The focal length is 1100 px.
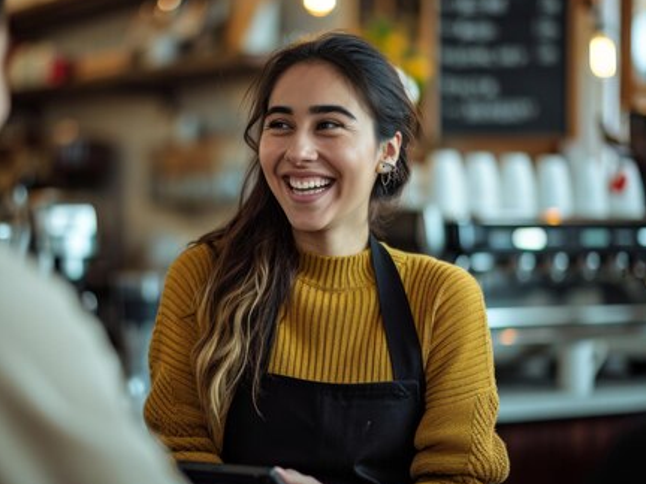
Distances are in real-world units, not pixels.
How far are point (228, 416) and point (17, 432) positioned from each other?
95 centimetres

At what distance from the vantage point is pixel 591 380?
3.16 m

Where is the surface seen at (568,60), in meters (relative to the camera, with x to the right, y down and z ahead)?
(1.11, -0.82, 5.02)

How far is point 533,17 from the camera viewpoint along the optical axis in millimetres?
5029

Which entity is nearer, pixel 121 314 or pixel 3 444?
pixel 3 444

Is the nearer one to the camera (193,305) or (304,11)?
(193,305)

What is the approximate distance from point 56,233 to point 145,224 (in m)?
1.39

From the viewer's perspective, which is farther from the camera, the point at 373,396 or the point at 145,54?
the point at 145,54

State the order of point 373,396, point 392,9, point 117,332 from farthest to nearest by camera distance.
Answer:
point 392,9
point 117,332
point 373,396

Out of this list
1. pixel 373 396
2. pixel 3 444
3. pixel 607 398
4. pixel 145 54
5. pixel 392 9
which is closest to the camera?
pixel 3 444

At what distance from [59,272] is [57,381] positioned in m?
2.90

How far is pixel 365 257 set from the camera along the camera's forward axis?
1.77 meters

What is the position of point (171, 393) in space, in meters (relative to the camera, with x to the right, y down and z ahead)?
(-0.23, 0.23, 1.65)

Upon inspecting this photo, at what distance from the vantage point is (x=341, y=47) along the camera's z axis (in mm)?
1729

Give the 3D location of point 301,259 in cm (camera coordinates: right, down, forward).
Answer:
(-4, 3, 177)

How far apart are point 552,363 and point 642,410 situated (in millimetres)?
283

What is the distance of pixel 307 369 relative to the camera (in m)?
1.67

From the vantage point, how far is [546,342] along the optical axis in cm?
318

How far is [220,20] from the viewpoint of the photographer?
5448 millimetres

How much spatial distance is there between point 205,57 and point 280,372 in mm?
3957

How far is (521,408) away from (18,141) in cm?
539

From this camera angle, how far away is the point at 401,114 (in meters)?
1.81

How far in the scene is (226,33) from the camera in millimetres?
5364
